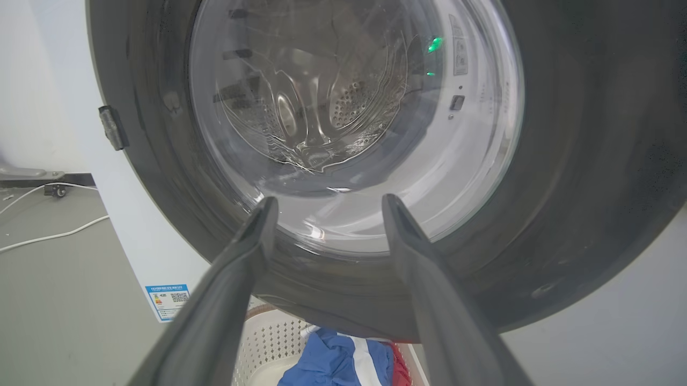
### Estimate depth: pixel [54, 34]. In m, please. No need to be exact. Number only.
0.25

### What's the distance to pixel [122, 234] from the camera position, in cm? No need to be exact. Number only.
39

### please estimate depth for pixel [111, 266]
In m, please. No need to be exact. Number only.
0.65

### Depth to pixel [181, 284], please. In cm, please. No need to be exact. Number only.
46

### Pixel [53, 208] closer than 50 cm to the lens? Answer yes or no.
no

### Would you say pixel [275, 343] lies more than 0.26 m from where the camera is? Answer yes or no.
yes

